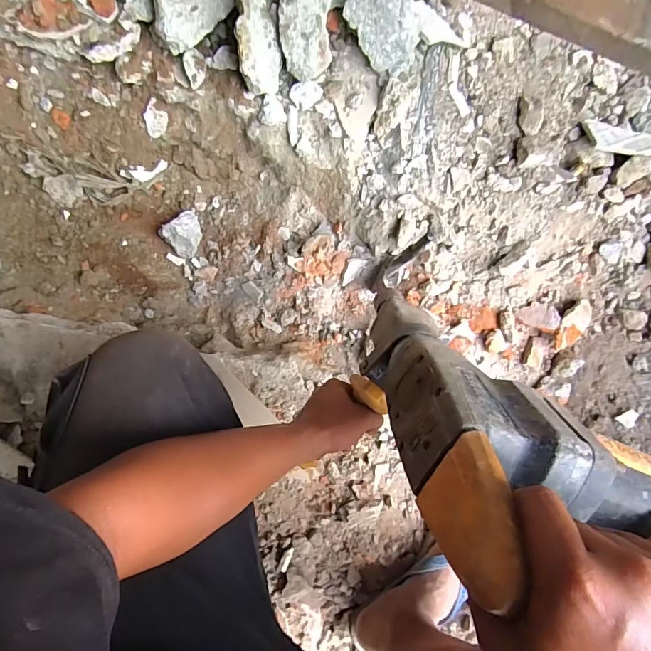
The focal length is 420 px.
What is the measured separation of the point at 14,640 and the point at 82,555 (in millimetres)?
64

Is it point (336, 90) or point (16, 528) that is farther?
point (336, 90)

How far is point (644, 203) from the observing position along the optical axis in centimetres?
71.4

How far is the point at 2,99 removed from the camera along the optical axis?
0.624 meters

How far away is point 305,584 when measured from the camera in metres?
0.607

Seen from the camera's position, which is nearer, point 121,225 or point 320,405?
point 320,405

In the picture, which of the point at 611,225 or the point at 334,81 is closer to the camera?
the point at 334,81

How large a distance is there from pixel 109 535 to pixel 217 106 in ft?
1.928

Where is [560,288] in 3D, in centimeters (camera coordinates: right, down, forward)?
(40.7, -6.1, 75.8)

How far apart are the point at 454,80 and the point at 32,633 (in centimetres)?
75.8

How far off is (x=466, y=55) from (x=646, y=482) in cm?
62.1

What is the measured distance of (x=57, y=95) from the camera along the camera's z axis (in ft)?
2.061

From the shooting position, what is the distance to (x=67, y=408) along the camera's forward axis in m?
0.343

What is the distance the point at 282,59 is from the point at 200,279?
1.183 ft

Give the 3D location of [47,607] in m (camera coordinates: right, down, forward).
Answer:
(-0.110, 0.112, 0.151)

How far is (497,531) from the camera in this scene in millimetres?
196

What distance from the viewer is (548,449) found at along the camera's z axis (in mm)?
266

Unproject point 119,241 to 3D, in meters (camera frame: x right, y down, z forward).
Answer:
(-0.358, -0.142, 0.712)

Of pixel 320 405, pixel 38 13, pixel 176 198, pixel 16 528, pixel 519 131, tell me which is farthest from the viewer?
pixel 176 198

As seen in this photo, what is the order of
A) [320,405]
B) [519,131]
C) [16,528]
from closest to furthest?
[16,528] < [320,405] < [519,131]

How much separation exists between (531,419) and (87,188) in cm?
72.3

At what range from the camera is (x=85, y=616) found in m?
0.162

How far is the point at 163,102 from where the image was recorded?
62.4cm
